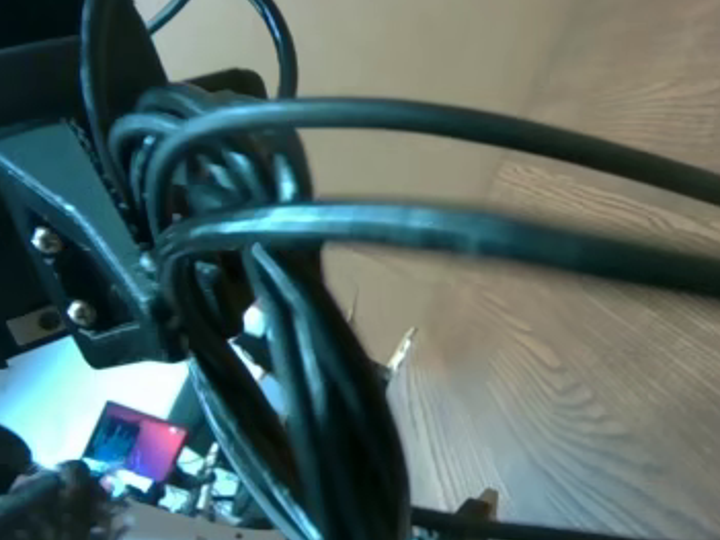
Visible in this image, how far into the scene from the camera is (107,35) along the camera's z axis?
177 mm

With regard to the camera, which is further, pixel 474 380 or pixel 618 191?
pixel 474 380

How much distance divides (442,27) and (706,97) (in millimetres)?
516

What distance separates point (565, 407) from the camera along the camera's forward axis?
55.5 centimetres

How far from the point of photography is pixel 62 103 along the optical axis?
0.19 m

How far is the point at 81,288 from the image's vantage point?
18.3 cm

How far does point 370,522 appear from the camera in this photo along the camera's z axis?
0.09 m

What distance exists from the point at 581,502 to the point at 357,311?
2.035ft

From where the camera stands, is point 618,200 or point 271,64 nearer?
point 618,200

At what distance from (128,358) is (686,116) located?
0.55 m

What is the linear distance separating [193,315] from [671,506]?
37.0cm

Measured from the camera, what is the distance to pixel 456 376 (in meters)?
0.82

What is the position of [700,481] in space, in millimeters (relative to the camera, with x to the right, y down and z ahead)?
(203, 126, 376)

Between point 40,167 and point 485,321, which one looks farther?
point 485,321

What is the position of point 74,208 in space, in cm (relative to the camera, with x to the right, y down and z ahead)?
(-5.9, -1.3, 14.9)

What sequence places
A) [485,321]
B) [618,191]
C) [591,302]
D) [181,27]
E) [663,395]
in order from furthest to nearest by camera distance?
[181,27] > [485,321] > [618,191] > [591,302] > [663,395]

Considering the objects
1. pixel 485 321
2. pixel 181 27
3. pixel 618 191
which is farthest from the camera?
pixel 181 27

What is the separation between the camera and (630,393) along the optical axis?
476 millimetres

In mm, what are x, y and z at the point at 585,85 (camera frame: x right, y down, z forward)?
(293, -240, 830)

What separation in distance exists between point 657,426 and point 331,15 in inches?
29.82

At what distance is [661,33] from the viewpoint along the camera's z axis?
2.236 ft

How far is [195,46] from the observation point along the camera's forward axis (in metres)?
0.97

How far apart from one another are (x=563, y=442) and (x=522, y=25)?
688 millimetres
